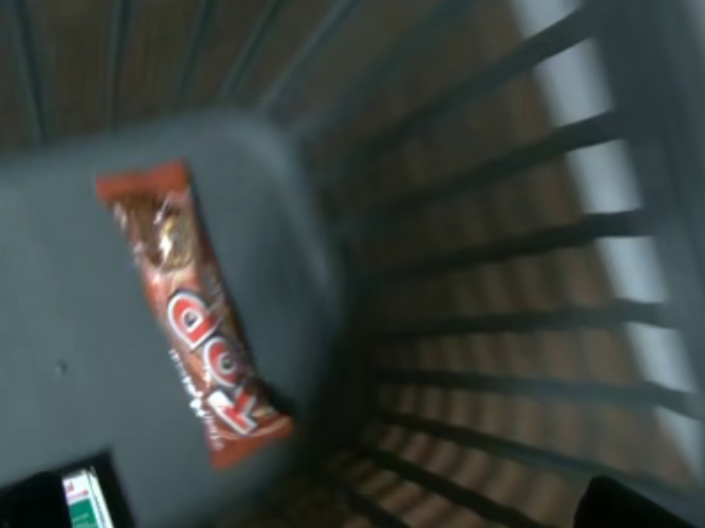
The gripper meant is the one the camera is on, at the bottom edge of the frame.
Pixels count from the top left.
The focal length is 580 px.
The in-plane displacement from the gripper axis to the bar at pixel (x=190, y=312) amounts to 0.08 meters left and 0.08 meters down.
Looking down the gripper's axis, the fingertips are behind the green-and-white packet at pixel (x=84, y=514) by 0.15 meters.
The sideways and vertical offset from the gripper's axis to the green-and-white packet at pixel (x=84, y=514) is 0.13 meters left and 0.16 meters down.
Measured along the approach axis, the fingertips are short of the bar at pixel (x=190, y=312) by 0.23 meters.
